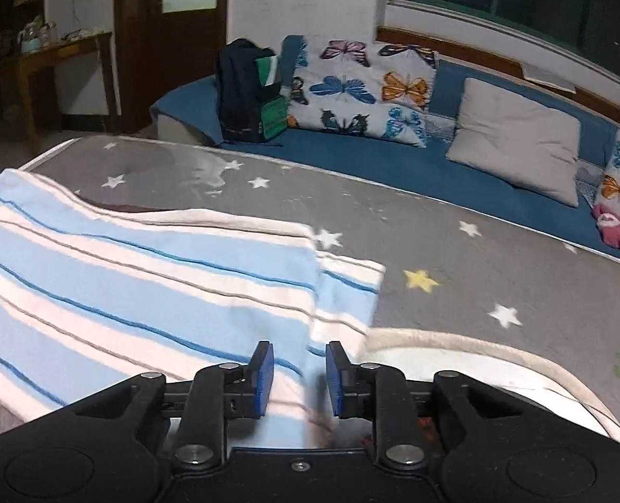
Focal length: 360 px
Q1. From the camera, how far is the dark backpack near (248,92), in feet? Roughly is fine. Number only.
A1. 4

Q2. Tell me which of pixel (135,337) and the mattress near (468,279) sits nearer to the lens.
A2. pixel (135,337)

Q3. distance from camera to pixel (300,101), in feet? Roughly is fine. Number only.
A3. 5

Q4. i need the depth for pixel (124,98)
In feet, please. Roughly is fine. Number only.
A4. 7

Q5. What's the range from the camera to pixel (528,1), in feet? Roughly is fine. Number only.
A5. 5

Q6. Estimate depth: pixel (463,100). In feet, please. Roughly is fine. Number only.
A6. 5

